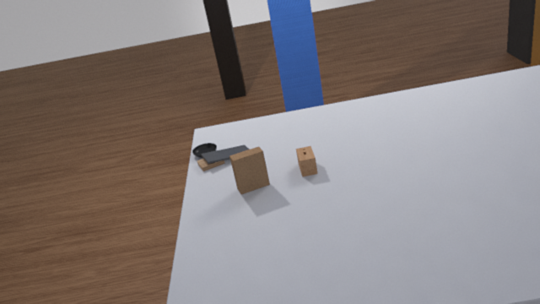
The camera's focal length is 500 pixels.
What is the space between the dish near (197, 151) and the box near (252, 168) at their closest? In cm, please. 20.1 centimetres.
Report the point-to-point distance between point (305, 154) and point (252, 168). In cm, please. 14.5 centimetres.
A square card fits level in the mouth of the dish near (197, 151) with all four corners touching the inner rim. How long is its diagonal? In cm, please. 6.7 centimetres.
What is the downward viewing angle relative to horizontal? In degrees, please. 28 deg.
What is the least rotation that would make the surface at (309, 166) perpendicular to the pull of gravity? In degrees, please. 90 deg.
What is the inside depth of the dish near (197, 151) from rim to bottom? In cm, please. 1.2 centimetres.
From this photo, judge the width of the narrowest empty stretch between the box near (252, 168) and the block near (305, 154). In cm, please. 8.0 centimetres.
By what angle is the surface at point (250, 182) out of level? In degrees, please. 90 deg.
